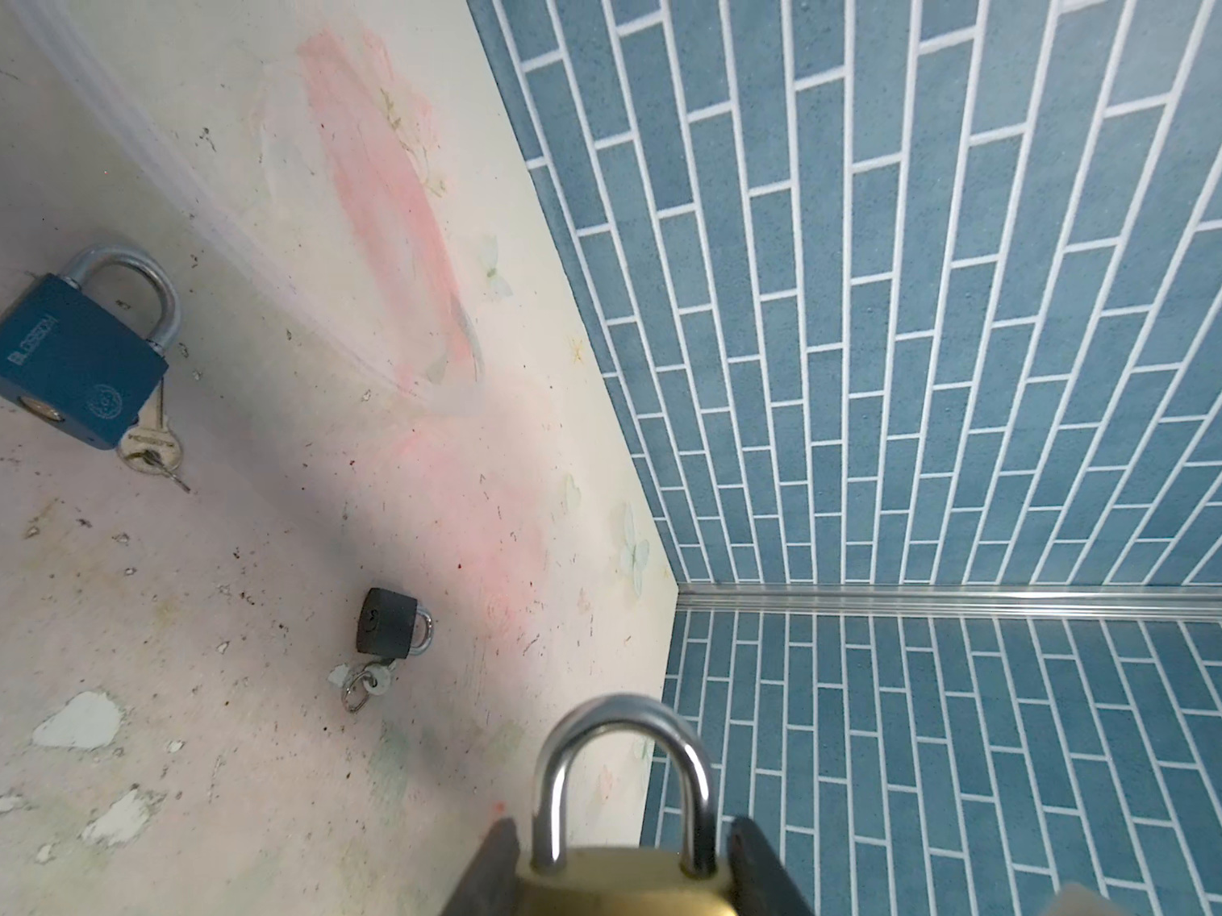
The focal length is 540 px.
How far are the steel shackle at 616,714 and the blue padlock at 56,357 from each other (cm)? 20.1 centimeters
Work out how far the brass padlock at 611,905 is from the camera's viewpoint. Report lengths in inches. 3.1 inches
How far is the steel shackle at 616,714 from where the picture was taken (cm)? 8.4 centimeters
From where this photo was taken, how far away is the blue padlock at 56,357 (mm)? 163 millimeters
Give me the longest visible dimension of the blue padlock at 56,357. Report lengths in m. 0.064 meters
